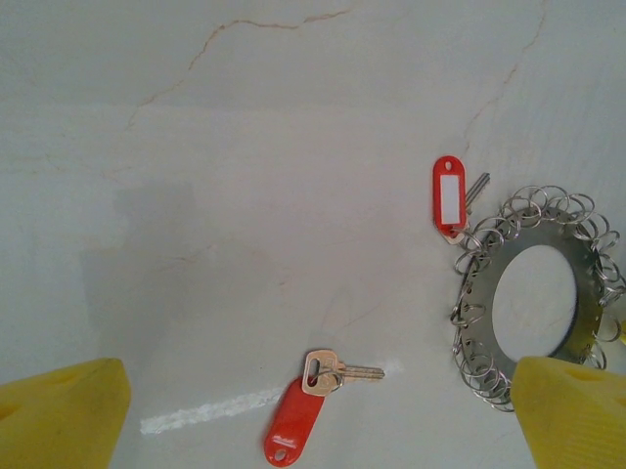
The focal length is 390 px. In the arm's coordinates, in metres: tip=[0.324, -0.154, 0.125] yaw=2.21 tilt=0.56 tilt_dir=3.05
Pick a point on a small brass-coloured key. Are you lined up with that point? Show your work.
Small brass-coloured key: pixel (323, 384)
Where the gripper would land: (236, 297)
Gap right in the image ≈ 0.045 m
Gap up in the image ≈ -0.051 m
Image right, in the arm's axes = (cos(yaw), sin(yaw)) = (cos(2.21), sin(2.21)) = (-0.597, 0.803)
Image up, in the arm's axes = (-sin(yaw), cos(yaw)) = (-0.803, -0.597)
Move = gap right × image right + gap up × image up = 0.045 × (-0.597, 0.803) + (-0.051) × (-0.803, -0.597) = (0.014, 0.067) m
Goal = tip + move = (0.324, -0.154) + (0.014, 0.067) = (0.338, -0.087) m
Distance to move = √(0.014² + 0.067²) = 0.068 m
Lined up (within 0.02 m)? 0.068 ≥ 0.02, so no
